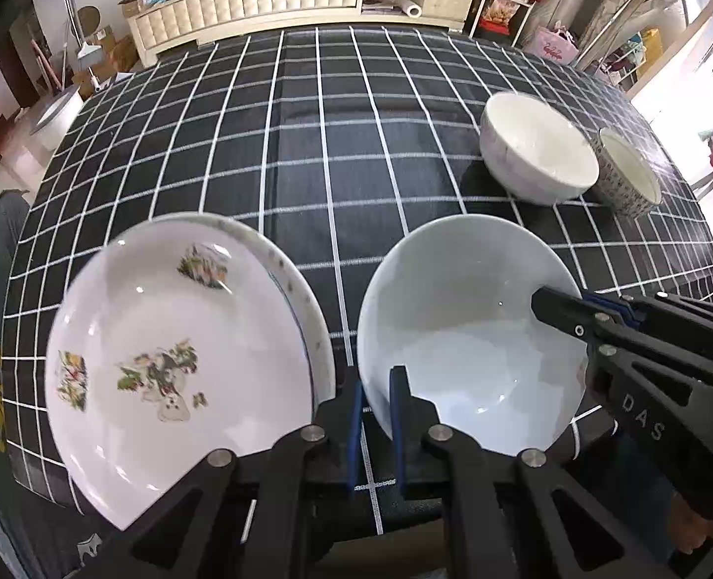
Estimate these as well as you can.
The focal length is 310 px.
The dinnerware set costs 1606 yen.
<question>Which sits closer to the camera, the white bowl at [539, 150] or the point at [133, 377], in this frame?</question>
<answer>the point at [133, 377]</answer>
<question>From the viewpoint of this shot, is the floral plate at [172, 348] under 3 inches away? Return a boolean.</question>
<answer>false</answer>
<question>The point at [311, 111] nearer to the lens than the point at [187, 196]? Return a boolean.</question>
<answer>false</answer>
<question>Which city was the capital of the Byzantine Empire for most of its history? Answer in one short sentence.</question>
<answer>Its capital was Constantinople.</answer>
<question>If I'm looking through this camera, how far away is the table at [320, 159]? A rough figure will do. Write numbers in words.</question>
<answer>nine inches</answer>
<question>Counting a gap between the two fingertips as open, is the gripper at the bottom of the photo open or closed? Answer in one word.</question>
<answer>Open</answer>
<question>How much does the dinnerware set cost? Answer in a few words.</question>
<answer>1606 yen</answer>
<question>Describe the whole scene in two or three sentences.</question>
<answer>Pale dishes sit on a table with a dark surface marked by a white grid, including stacked plates on the left and bowls on the right. Black gripper parts reach in from the bottom and the right, around a white bowl near the middle. A cluttered room can be seen in the background.</answer>
